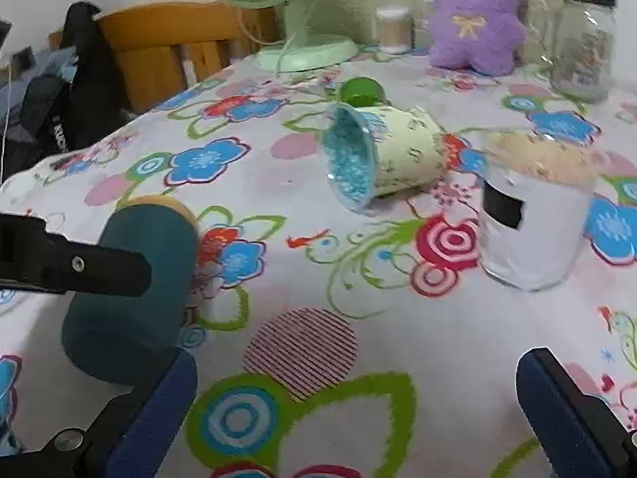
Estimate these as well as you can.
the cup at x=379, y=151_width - 62 mm.
